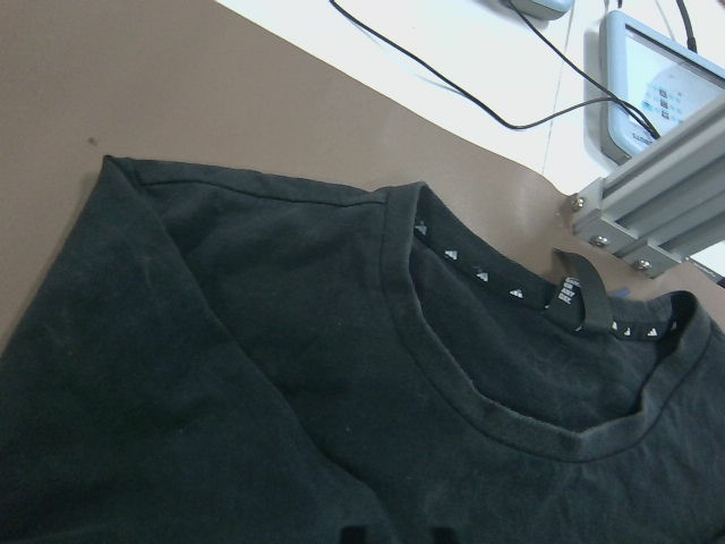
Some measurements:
### What's the depth of the spot at (x=557, y=108) in this frame?
54 centimetres

### What's the depth of the spot at (x=108, y=274) in this frame?
20 centimetres

### What's the depth of the spot at (x=429, y=73) in this frame?
50 centimetres

### What's the depth of the spot at (x=482, y=56) in this frame?
53 centimetres

### What's the depth of the spot at (x=701, y=282) in this frame?
35 centimetres

### What's the depth of the spot at (x=535, y=28) in this frame?
58 centimetres

### Could you estimate how far the spot at (x=231, y=282) is from the camera?
22 centimetres

### What's the as-the-crow-flies distance from the spot at (x=231, y=282) to the spot at (x=557, y=108)?
44 centimetres

